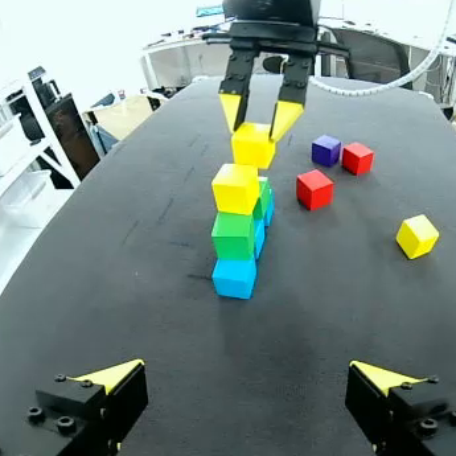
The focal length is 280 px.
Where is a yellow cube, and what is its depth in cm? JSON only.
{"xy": [415, 237], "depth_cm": 23.5}
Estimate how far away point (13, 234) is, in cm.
131.4
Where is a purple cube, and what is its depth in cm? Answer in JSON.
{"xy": [325, 146], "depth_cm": 33.5}
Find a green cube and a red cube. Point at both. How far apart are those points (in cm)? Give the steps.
Green cube: pixel (234, 230), depth ≈ 21.9 cm
Red cube: pixel (313, 185), depth ≈ 29.0 cm
Gap across the image ≈ 10.2 cm
Depth gap = 29.0 - 21.9 = 7.1 cm
Straight-line distance = √(gap across the image² + depth gap²) = √(10.2² + 7.1²) = 12.4 cm
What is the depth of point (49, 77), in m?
1.248
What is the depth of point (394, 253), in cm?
26.1
